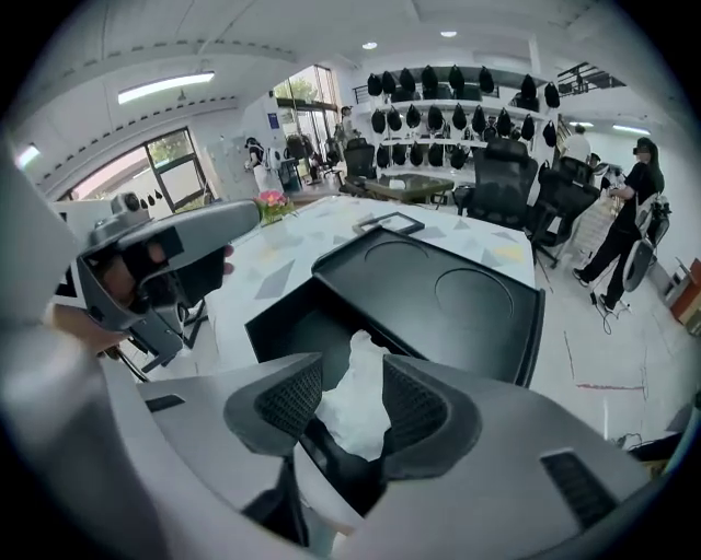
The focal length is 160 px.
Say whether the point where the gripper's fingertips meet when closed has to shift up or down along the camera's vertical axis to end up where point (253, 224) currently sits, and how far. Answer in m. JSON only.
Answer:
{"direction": "up", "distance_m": 0.093}

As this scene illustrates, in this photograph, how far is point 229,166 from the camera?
2450mm

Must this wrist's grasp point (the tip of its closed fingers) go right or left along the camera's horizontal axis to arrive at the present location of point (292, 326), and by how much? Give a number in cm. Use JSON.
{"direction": "left", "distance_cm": 7.5}

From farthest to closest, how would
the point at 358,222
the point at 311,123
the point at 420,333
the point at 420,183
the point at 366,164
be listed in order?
the point at 311,123, the point at 366,164, the point at 420,183, the point at 358,222, the point at 420,333

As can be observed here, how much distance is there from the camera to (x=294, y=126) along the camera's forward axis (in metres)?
3.661

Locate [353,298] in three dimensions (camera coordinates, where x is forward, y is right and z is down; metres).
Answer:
(0.166, 0.001, 0.022)

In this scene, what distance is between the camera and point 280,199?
1.256 ft

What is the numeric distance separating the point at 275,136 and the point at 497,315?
5263 mm

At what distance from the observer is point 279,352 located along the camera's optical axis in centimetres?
19.5

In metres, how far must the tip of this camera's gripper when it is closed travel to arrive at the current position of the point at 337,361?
0.085

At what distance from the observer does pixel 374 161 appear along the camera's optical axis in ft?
6.877

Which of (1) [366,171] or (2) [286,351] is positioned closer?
(2) [286,351]

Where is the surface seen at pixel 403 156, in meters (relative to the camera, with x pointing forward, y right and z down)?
(1.596, 0.579, -1.341)

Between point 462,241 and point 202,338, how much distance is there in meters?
1.988

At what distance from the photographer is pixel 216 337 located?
0.248 meters

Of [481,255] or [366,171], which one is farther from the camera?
[366,171]

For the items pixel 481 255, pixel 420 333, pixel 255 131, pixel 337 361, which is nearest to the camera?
pixel 420 333

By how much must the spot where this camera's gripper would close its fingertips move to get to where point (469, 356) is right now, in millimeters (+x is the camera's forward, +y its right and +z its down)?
(-4, 95, 7)

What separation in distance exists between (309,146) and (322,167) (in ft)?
2.425

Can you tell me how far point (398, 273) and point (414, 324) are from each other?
0.064m

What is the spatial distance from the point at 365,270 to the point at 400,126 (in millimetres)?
2051

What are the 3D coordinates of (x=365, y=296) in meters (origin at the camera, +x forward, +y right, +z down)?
(0.165, 0.013, 0.021)

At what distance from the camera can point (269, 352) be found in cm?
19.4

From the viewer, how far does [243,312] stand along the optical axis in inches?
10.71

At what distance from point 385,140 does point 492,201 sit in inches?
53.29

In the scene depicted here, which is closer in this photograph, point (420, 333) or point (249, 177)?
point (420, 333)

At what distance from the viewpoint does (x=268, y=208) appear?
0.371m
